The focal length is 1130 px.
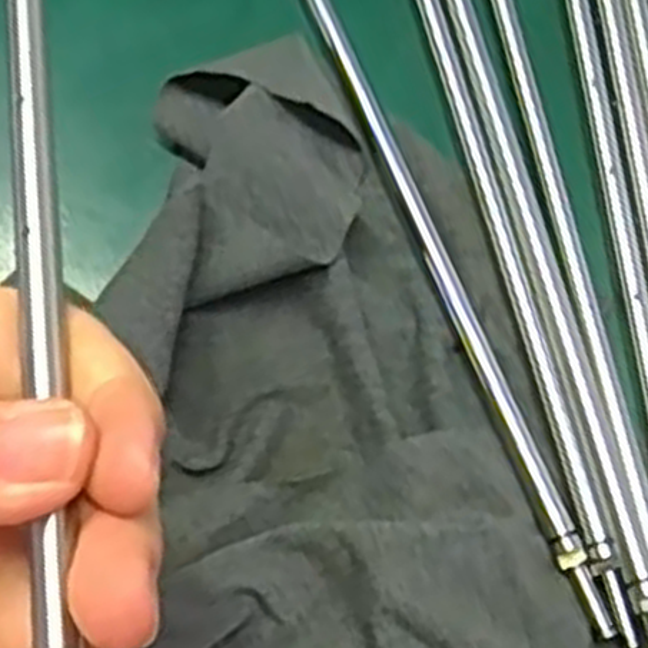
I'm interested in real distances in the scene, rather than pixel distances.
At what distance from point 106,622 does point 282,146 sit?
0.563 ft

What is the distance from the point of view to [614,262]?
316 millimetres

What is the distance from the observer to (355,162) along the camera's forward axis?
330mm

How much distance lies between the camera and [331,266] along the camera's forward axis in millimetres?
305

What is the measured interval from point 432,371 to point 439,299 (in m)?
0.023

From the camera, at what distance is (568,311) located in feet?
1.026

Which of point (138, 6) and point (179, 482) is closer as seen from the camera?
point (179, 482)

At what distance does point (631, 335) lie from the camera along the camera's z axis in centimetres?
30.8

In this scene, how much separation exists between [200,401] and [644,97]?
157 mm

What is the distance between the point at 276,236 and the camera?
0.306 metres

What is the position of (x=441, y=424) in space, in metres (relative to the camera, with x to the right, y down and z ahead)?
(0.031, 0.026, 0.297)

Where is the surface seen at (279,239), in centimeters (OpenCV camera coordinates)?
(-1.2, -2.2, 30.5)

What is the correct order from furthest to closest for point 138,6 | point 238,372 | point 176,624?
point 138,6
point 238,372
point 176,624

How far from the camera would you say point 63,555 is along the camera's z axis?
18.2cm

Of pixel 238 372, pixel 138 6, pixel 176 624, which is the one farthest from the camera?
pixel 138 6

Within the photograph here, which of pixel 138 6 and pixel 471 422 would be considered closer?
pixel 471 422

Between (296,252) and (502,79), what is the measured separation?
88mm

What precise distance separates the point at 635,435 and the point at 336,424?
8.0 cm

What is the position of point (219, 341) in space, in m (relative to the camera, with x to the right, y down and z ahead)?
(-0.028, 0.005, 0.312)

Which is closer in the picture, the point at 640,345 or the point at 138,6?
the point at 640,345

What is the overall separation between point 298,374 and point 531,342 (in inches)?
2.54

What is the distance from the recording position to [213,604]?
27.9 cm

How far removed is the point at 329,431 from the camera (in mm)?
304
